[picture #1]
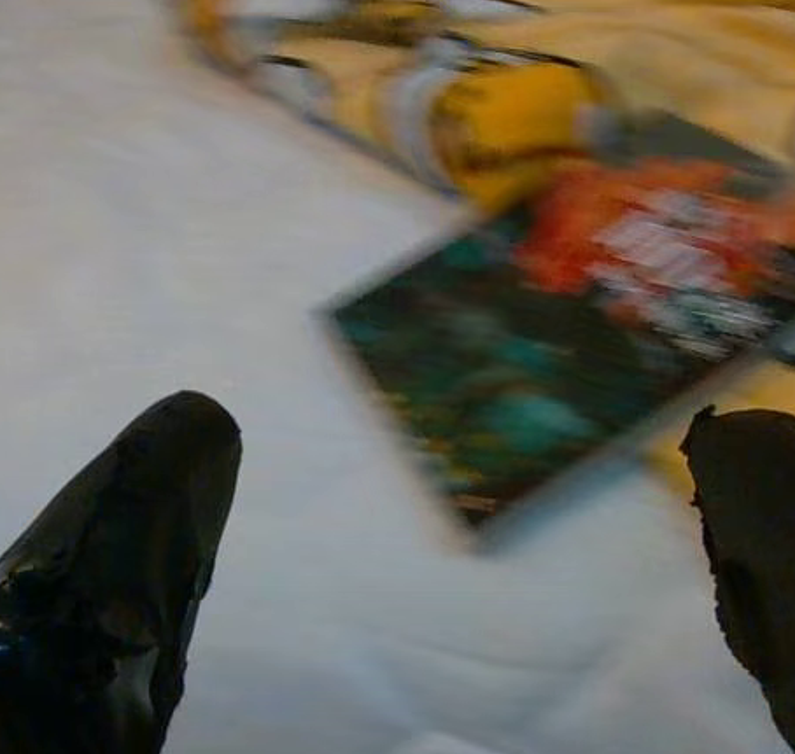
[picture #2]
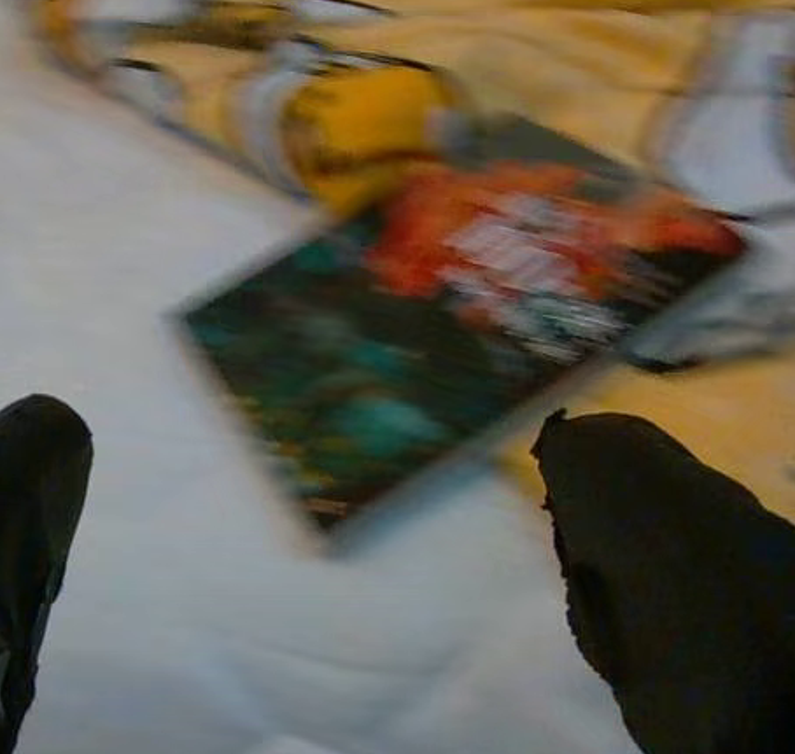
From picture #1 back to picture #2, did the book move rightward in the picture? no
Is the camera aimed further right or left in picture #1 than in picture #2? left
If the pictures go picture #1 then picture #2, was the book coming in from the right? yes
